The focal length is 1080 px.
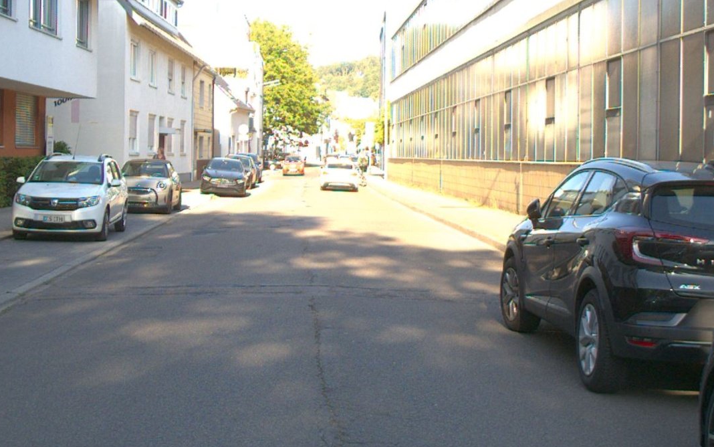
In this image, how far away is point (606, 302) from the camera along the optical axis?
7513mm

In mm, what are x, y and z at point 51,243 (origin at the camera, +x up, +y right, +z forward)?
(-347, -5432, 19046)

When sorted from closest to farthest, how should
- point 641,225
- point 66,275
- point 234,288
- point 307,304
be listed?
1. point 641,225
2. point 307,304
3. point 234,288
4. point 66,275

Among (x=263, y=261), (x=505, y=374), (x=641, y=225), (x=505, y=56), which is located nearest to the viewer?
(x=641, y=225)

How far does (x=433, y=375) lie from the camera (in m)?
8.00

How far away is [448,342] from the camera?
371 inches

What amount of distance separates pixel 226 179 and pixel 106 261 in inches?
996

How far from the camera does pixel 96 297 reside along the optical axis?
12165 millimetres

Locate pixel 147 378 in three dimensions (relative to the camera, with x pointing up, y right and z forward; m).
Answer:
(-1.03, -1.48, 7.62)

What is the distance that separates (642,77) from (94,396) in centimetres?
1394

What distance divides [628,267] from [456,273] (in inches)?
320

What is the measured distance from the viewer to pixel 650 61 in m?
18.3

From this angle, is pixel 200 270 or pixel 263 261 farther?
pixel 263 261

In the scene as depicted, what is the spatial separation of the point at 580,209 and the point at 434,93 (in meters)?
37.3

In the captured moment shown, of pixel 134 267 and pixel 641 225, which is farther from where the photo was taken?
pixel 134 267

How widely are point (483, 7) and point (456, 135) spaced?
21.5 ft

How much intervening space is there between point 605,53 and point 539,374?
1398 centimetres

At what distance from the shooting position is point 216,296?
39.1ft

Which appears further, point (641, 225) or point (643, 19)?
point (643, 19)

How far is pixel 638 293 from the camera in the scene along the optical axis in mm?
7118

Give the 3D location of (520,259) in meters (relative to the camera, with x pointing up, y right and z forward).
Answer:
(-0.32, 1.54, 10.27)

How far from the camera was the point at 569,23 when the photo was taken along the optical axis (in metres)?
23.7

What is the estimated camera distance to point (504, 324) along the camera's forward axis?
10.5 m
